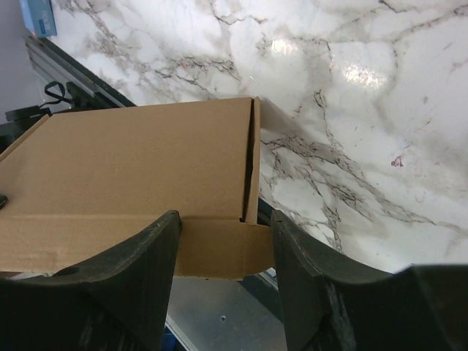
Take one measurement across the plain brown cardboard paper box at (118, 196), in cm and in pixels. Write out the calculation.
Physical span ≈ 15.6 cm
Edge pixels: (6, 205), (257, 187)
Span in pixels = √((257 - 6)² + (205 - 187)²) = 252 px
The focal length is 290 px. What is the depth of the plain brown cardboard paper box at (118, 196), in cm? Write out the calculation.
Distance from the camera = focal length · physical span / span in pixels = 290 · 15.6 / 252 = 18.0 cm
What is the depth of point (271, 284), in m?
0.35
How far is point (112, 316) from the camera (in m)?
0.07
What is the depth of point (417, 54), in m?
0.16
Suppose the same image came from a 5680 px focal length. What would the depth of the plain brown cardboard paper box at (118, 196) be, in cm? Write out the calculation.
Distance from the camera = focal length · physical span / span in pixels = 5680 · 15.6 / 252 = 351.6 cm
